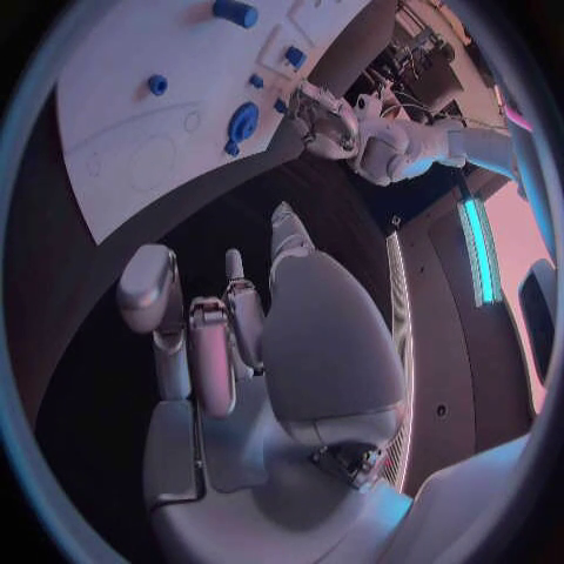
(1) How far off is the point near (243, 121) from whoever took this picture in cm? Just the number.
Solution: 19.3
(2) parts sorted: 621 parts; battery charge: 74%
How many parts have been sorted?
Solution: 621 parts have been sorted.
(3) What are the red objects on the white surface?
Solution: The objects on the white surface are blue, not red.
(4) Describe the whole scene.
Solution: A grey robotic hand with jointed fingers fills the lower middle of a round, wide-angle view. Above it is a white surface holding several small blue objects, and a second robotic hand and arm reach in near the top right. A glowing cyan light strip is on the right, and the area under the surface is dark.
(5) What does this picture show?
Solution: It shows a close view of a robotic hand near a white surface with several blue objects on it, with another robotic hand and arm further back.
